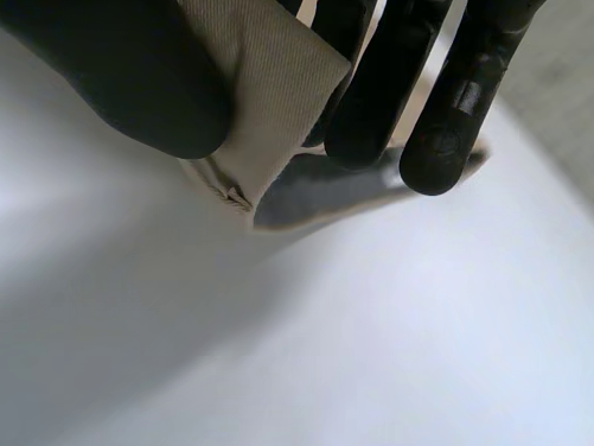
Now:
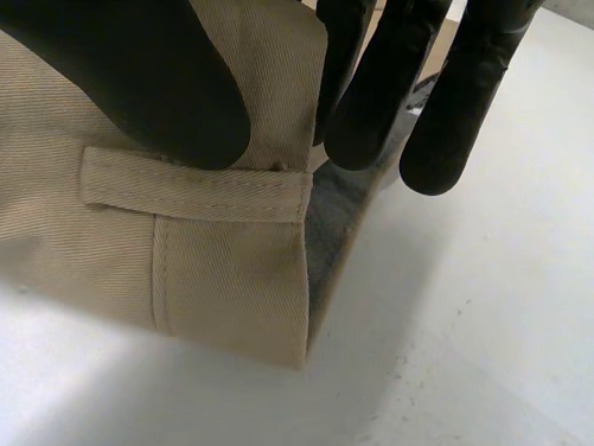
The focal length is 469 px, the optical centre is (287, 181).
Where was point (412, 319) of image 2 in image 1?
[246, 343]
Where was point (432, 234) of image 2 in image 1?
[296, 279]
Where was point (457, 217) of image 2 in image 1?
[324, 271]
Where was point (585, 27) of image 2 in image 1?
[523, 136]
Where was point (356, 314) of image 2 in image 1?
[203, 325]
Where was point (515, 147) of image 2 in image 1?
[403, 227]
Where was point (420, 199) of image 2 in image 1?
[301, 246]
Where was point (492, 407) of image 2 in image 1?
[274, 429]
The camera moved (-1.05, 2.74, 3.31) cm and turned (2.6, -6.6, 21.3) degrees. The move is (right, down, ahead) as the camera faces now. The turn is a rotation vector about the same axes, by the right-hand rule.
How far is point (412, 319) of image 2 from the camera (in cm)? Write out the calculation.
Same point in image 1: (246, 343)
Lens distortion: small
Corrected for the turn = (246, 343) rotated by (-2.6, 6.6, -21.3) degrees = (366, 361)
Shift in x = 366 - 412 = -46 px
Pixels from centre = 366 - 287 = 79 px
Depth = (focal length · move right - pixels from centre · move ahead) / shift = (469 · (-1.05) - 79 · 3.31) / (-46) = (-492.45 - 261.49) / (-46) = -753.94 / (-46) = 16.4 cm
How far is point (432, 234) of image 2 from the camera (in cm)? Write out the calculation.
Same point in image 1: (296, 279)
Lens distortion: small
Corrected for the turn = (296, 279) rotated by (-2.6, 6.6, -21.3) degrees = (390, 282)
Shift in y = 282 - 234 = 48 px
Pixels from centre = 282 - 181 = 101 px
Depth = (focal length · move down - pixels from centre · move ahead) / shift = (469 · 2.74 - 101 · 3.31) / 48 = (1285.06 - 334.31) / 48 = 950.75 / 48 = 19.8 cm
